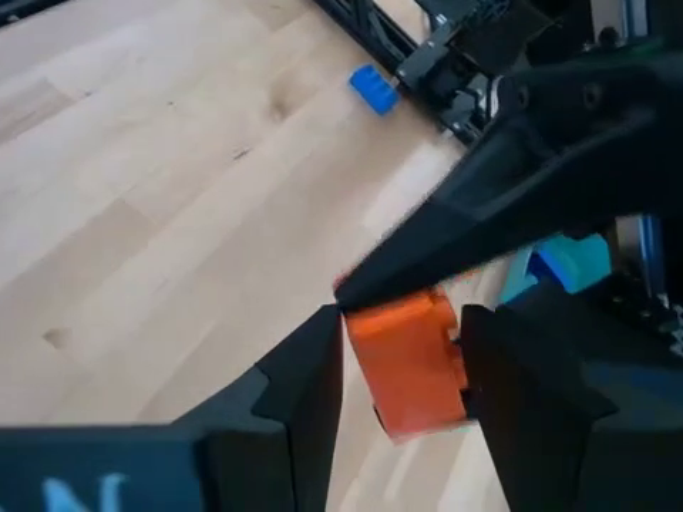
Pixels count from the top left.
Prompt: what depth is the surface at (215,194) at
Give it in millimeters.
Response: 477mm.

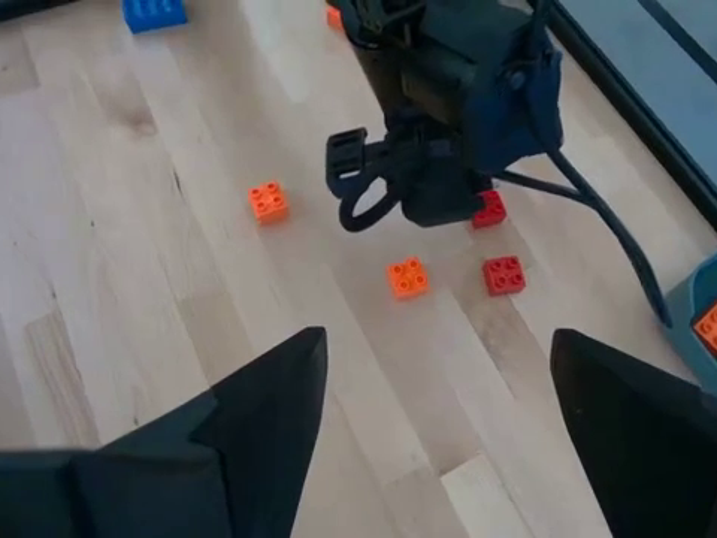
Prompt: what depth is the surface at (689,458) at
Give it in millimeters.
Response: 63mm.

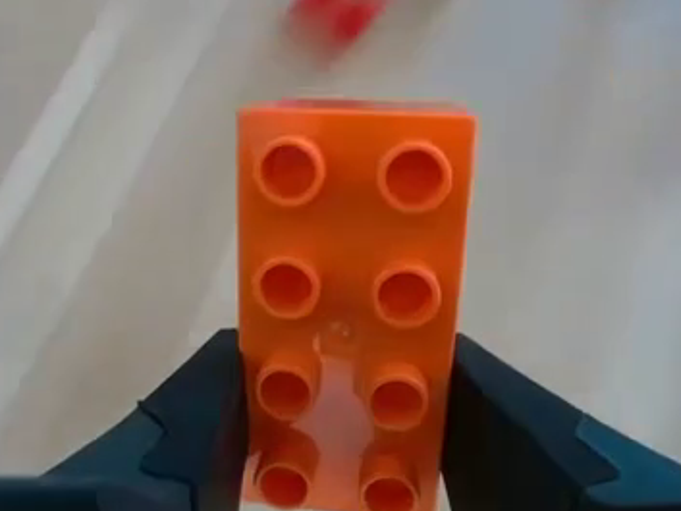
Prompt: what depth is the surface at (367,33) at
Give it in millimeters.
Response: 298mm.

